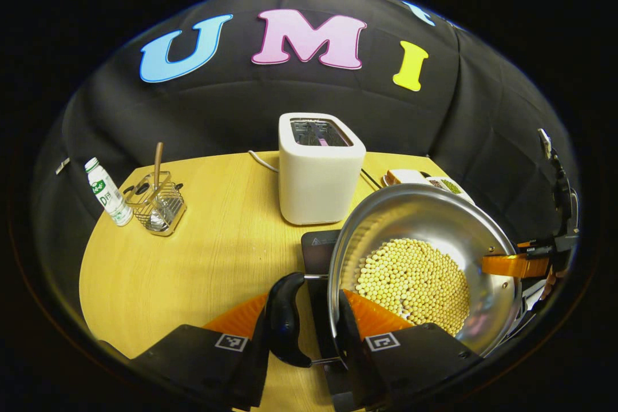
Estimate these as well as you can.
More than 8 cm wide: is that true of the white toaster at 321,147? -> yes
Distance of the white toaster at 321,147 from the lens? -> About 229 mm from the camera.
